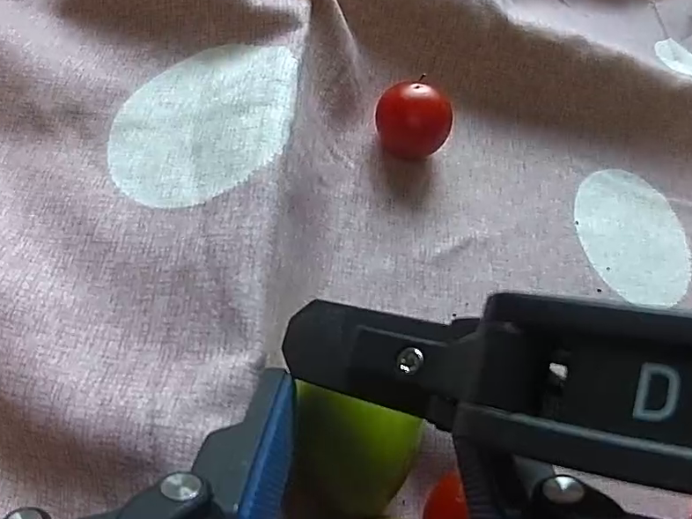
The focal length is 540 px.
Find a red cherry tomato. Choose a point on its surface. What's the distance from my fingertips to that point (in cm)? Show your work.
Where the fingertips would meet: pixel (382, 392), depth ~ 13.1 cm
Red cherry tomato: pixel (413, 110), depth ~ 18.2 cm
Ahead = object depth - fingertip depth = 18.2 - 13.1 = 5.1 cm
Right of the fingertips ~ 1.0 cm
Down from the fingertips ~ -8.3 cm
Total distance = sqrt(ahead**2 + right**2 + down**2) = sqrt(5.1**2 + 1.0**2 + (-8.3)**2) = 9.8 cm
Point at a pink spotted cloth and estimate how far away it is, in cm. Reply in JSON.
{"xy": [11, 205], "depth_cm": 13.3}
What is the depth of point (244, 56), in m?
0.17
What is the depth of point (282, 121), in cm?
14.9
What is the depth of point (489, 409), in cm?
5.6
